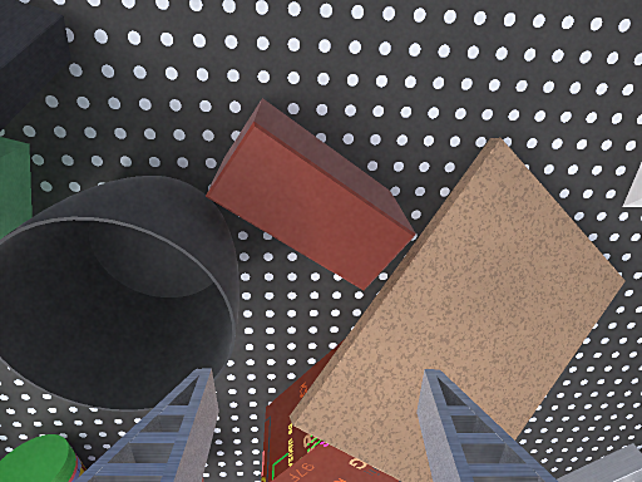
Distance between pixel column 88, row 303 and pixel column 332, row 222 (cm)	16.3 centimeters
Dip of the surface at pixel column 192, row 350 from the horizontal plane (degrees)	84 degrees
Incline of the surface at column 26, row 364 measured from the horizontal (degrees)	89 degrees
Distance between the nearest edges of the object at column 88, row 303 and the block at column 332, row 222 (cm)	1.4 centimeters
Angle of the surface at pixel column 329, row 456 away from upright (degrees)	90 degrees
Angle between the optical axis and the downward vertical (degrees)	29 degrees
